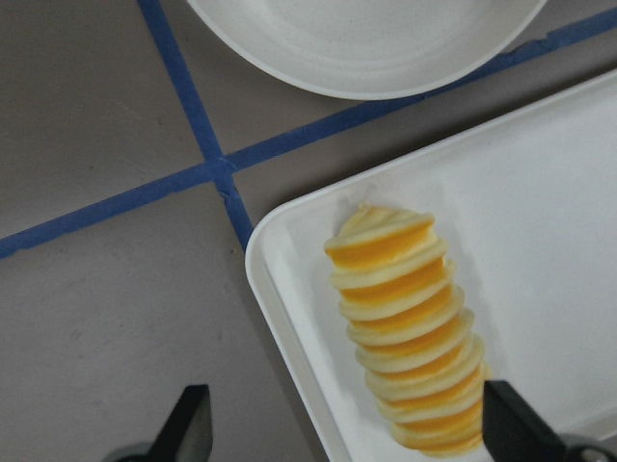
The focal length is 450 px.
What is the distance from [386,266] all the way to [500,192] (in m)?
0.090

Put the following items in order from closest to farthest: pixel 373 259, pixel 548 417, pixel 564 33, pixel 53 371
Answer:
pixel 373 259, pixel 564 33, pixel 53 371, pixel 548 417

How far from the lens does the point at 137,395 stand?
269mm

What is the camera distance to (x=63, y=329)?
0.836 ft

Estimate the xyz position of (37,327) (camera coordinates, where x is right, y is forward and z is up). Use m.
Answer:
(-0.155, 0.253, -0.055)

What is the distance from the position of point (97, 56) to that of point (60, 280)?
12.2cm

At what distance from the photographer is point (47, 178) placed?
0.233m

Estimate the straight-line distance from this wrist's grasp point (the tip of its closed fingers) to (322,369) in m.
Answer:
0.115

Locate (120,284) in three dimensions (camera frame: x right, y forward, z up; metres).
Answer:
(-0.106, 0.251, -0.030)

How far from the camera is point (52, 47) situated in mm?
218

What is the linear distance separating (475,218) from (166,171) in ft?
0.570

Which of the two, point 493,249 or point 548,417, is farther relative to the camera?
point 548,417

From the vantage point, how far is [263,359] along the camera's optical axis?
27.0 cm

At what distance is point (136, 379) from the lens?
0.874 feet

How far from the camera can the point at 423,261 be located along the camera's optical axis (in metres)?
0.216

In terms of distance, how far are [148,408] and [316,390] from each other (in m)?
0.102

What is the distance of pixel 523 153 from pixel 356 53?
0.109 m

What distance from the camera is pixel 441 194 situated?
252 mm

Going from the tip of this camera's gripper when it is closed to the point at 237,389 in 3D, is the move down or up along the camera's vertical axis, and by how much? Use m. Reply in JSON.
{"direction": "down", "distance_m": 0.039}

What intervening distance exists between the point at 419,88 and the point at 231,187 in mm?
108

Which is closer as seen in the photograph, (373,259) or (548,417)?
(373,259)

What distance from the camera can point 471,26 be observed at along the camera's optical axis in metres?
0.223

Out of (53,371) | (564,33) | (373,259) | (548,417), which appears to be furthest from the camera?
(548,417)

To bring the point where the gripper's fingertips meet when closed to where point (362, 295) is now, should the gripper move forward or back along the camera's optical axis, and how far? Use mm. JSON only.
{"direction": "forward", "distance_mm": 62}

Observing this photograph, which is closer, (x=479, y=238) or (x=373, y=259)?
(x=373, y=259)

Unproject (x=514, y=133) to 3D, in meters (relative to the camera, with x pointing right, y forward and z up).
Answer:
(0.112, 0.246, 0.054)

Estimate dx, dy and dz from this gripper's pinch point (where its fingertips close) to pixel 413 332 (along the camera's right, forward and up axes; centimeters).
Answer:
(3.9, 6.0, 0.8)
